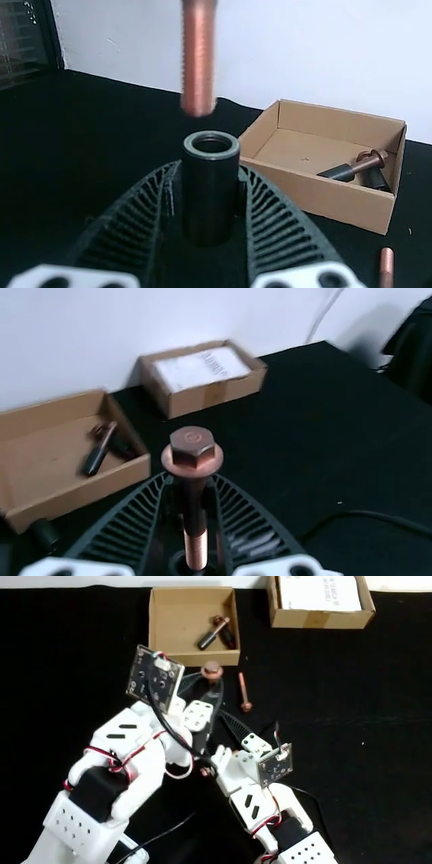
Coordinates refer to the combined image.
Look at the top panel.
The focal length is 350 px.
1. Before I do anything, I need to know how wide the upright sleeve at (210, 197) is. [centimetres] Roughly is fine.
Around 2 cm.
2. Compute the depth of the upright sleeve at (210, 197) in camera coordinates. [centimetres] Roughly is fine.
Around 12 cm.
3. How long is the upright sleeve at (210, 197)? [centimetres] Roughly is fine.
Around 4 cm.
